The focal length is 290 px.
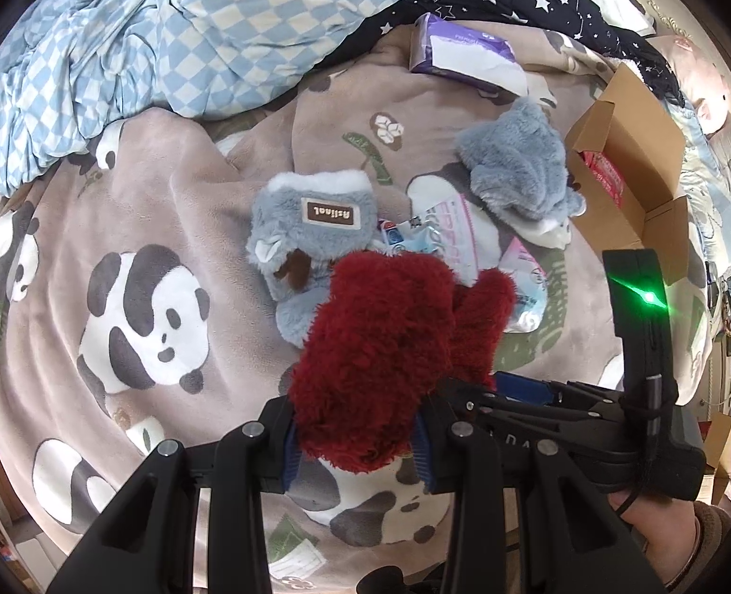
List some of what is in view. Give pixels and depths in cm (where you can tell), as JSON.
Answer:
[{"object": "purple pack", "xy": [462, 54]}, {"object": "blue checked quilt", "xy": [130, 54]}, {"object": "open cardboard box", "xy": [643, 149]}, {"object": "dark red fluffy slipper", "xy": [377, 351], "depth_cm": 10.2}]

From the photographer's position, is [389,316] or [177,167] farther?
[177,167]

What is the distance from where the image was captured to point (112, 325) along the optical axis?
245 mm

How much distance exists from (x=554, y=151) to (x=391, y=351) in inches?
12.19

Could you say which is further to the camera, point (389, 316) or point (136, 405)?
point (136, 405)

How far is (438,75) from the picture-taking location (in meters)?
0.326

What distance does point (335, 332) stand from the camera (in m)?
0.106

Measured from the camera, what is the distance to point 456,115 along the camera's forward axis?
13.46 inches

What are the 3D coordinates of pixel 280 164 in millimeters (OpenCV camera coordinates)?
(-98, -154, 304)

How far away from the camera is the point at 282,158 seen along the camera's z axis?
30.5 centimetres

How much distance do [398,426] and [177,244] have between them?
0.297 metres

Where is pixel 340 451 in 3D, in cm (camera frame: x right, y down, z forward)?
(-0.9, 5.6, 9.5)

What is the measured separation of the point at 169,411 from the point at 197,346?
86 millimetres

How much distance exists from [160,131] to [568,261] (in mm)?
569

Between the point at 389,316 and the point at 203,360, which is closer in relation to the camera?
the point at 389,316

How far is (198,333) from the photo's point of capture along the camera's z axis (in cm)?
26.2

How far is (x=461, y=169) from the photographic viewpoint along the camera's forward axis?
32.8 centimetres

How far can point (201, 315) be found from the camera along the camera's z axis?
0.264 meters
